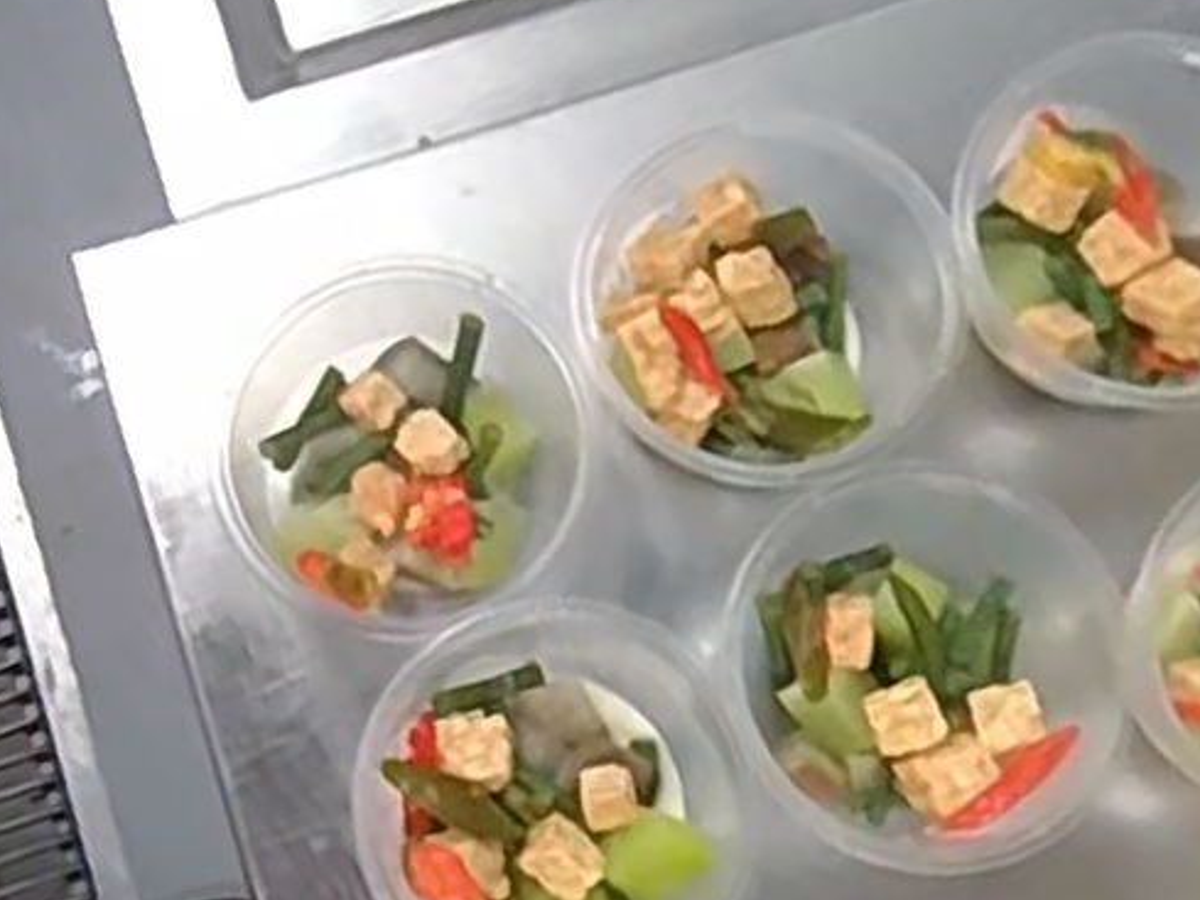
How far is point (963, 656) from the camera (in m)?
0.445
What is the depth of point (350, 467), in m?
0.460
